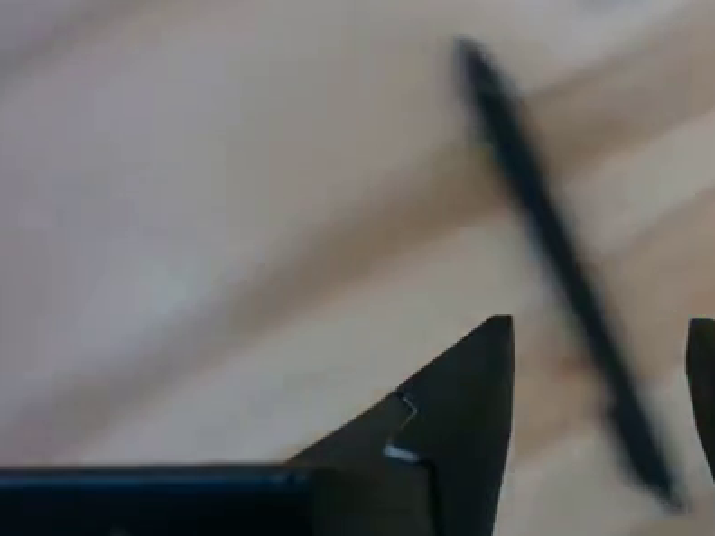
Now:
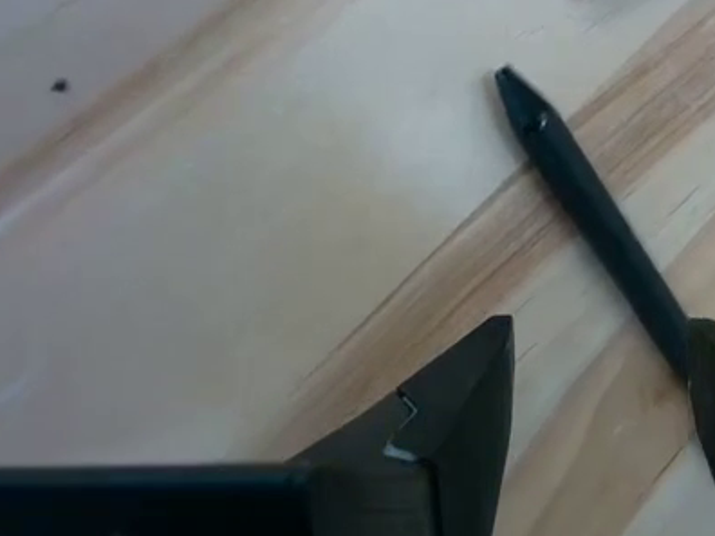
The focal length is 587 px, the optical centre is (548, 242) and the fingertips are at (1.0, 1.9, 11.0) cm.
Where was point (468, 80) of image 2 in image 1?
[424, 41]
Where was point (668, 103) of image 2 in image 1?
[643, 101]
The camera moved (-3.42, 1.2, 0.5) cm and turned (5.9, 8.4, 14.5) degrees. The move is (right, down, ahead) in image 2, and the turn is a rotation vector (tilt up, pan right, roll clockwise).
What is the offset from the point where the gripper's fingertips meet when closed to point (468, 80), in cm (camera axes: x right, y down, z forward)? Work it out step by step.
In image 1: (424, 41)
Lens distortion: small
With the camera's turn undone = (424, 41) rotated by (-5.9, -8.4, -14.5) degrees = (295, 147)
Parallax in x = 295 - 468 = -173 px
Pixels from centre = 295 - 548 = -253 px
Depth = (focal length * move right - pixels from centre * move ahead) / parallax = (587 * (-3.42) - (-253) * 0.5) / (-173) = (-2007.54 - (-126.5)) / (-173) = -1881.04 / (-173) = 10.9 cm
Right of the camera = (x - centre x) * depth / focal length = (468 - 548) * 10.9 / 587 = -1.5 cm
Down from the camera = (y - centre y) * depth / focal length = (80 - 242) * 10.9 / 587 = -3.0 cm
From the fingertips = (right, down, depth) - fingertips = (-1.5, -3.0, 10.9) - (1.0, 1.9, 11.0) = (-2.5, -4.9, -0.1) cm
Is that point where the fingertips would close? no
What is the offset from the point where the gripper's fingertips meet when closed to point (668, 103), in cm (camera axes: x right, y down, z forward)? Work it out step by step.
In image 1: (643, 101)
Lens distortion: small
With the camera's turn undone = (643, 101) rotated by (-5.9, -8.4, -14.5) degrees = (526, 156)
Parallax in x = 526 - 668 = -142 px
Pixels from centre = 526 - 548 = -22 px
Depth = (focal length * move right - pixels from centre * move ahead) / parallax = (587 * (-3.42) - (-22) * 0.5) / (-142) = (-2007.54 - (-11)) / (-142) = -1996.54 / (-142) = 14.1 cm
Right of the camera = (x - centre x) * depth / focal length = (668 - 548) * 14.1 / 587 = 2.9 cm
Down from the camera = (y - centre y) * depth / focal length = (103 - 242) * 14.1 / 587 = -3.3 cm
From the fingertips = (right, down, depth) - fingertips = (2.9, -3.3, 14.1) - (1.0, 1.9, 11.0) = (1.9, -5.2, 3.1) cm
Is that point where the fingertips would close? no
